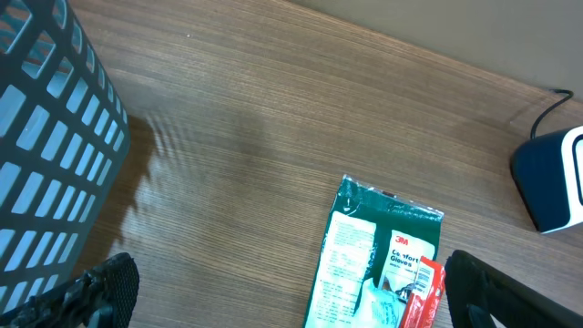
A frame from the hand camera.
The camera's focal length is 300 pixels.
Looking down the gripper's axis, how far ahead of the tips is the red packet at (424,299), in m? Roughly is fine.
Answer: 0.16 m.
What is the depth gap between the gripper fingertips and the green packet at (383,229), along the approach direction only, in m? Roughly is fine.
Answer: 0.21 m.
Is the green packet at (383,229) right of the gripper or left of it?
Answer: Right.
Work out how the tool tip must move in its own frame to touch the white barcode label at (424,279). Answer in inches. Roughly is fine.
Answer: 6 in right / 8 in down / 7 in forward.
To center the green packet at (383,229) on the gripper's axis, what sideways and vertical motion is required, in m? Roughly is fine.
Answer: 0.11 m right / 0.15 m down.
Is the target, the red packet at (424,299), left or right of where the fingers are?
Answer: Right.
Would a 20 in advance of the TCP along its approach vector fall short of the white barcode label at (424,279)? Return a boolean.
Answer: False
